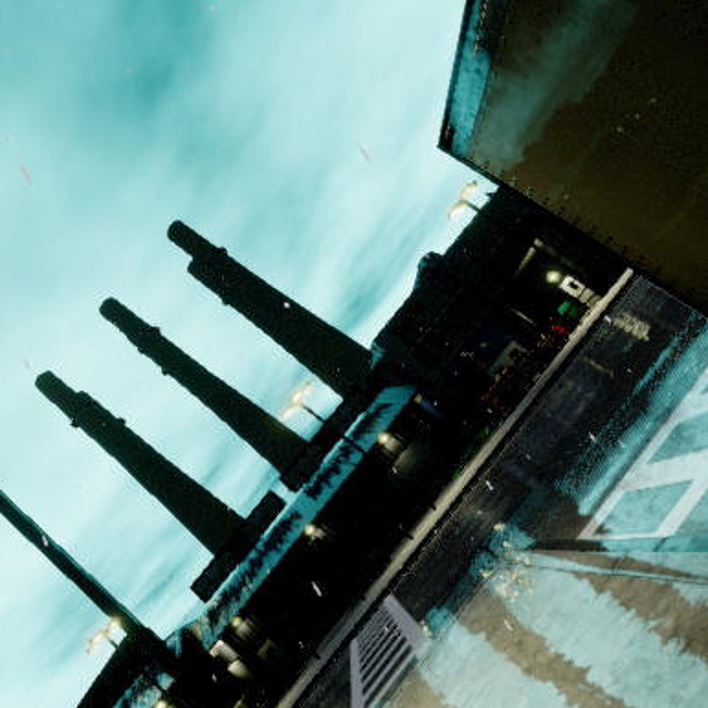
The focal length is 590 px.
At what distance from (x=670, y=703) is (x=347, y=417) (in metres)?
47.6

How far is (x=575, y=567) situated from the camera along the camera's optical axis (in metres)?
7.80

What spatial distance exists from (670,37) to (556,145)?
3.09 ft

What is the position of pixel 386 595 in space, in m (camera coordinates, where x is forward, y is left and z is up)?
(25.35, -1.39, -10.89)

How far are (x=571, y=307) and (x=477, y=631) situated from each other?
1136 inches

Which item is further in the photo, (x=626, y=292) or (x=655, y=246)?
(x=626, y=292)

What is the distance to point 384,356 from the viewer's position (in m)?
44.5

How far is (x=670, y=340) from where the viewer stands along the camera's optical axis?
1446 cm

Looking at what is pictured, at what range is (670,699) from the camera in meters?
4.28

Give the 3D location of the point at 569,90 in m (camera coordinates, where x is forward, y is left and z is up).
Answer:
(3.48, -1.10, 1.34)

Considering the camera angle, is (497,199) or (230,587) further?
(497,199)

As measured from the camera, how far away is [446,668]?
929 centimetres

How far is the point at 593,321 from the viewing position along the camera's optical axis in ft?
99.2

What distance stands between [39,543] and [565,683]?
659 centimetres

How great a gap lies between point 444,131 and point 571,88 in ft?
3.69

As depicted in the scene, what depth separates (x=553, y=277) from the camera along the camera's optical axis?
3816 cm

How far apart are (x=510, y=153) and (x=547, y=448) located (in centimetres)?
1504

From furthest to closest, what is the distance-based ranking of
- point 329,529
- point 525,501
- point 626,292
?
point 329,529 → point 626,292 → point 525,501

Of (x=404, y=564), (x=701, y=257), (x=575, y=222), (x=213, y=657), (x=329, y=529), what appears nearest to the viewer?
(x=701, y=257)

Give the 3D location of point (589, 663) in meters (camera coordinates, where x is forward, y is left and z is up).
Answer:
(5.64, -2.27, -3.03)

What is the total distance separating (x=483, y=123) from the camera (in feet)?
13.5

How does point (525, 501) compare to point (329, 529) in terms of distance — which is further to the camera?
point (329, 529)

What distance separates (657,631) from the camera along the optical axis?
5.11m
